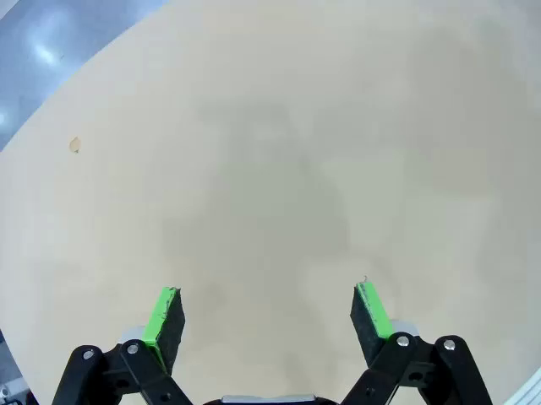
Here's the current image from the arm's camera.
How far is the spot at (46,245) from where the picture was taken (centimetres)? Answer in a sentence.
The camera is separated from the spot at (46,245) by 27.8 centimetres.
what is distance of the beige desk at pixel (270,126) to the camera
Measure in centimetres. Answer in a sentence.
Measured from the camera, the beige desk at pixel (270,126) is 26.7 centimetres away.
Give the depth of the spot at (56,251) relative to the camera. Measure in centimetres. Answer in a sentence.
From where the picture was taken, the spot at (56,251) is about 27.6 centimetres away.
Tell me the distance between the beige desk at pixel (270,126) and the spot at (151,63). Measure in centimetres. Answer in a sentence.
distance from the beige desk at pixel (270,126) to the spot at (151,63) is roughly 15.6 centimetres
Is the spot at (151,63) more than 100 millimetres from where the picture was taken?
Yes.
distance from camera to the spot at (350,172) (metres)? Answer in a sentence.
The spot at (350,172) sits 0.255 metres from the camera.
